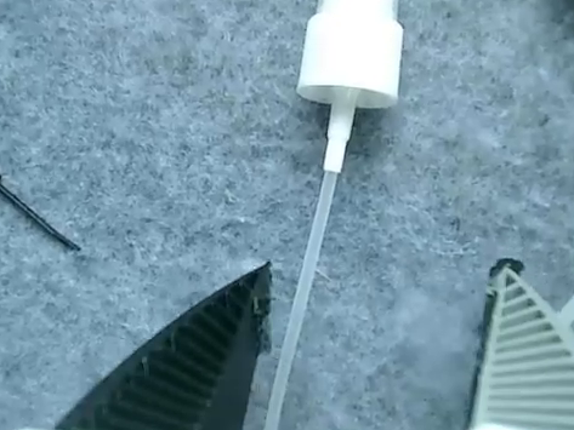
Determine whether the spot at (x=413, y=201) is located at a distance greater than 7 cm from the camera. Yes
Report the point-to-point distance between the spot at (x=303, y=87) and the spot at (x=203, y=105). 3.3 cm
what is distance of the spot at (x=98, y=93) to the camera 14.8 cm
